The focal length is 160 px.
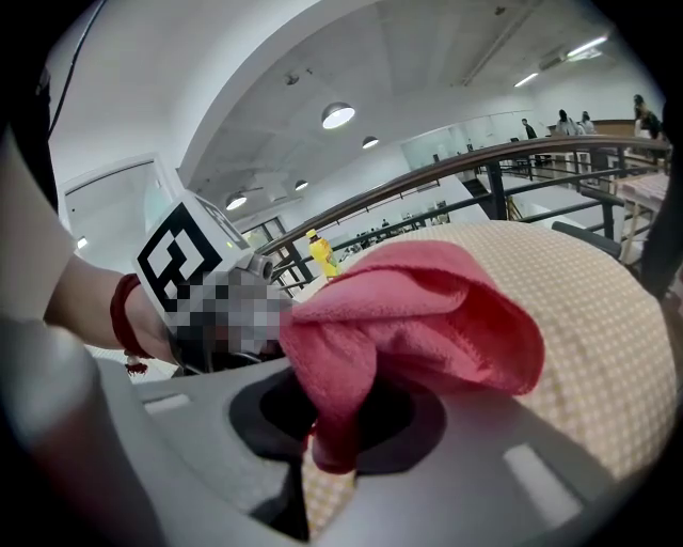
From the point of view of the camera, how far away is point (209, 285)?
9.8 cm

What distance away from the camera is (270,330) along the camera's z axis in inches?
4.30

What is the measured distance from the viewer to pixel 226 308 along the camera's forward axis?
99 millimetres

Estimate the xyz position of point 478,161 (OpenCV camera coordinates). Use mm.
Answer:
(640, -518, 539)

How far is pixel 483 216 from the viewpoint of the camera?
2455mm

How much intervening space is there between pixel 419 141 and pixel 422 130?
440 millimetres

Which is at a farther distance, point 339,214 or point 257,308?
point 339,214

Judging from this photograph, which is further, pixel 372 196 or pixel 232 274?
pixel 372 196

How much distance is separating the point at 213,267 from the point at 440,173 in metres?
0.92

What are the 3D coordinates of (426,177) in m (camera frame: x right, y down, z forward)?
(0.409, -0.462, 0.682)

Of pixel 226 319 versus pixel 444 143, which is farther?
pixel 444 143

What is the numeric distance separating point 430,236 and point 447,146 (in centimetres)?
692.4

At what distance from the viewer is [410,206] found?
598.9cm

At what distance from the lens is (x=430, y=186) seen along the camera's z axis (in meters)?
5.39

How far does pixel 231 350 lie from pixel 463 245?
0.54 m

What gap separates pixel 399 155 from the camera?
4.93 meters

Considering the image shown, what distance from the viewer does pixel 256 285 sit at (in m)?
0.13
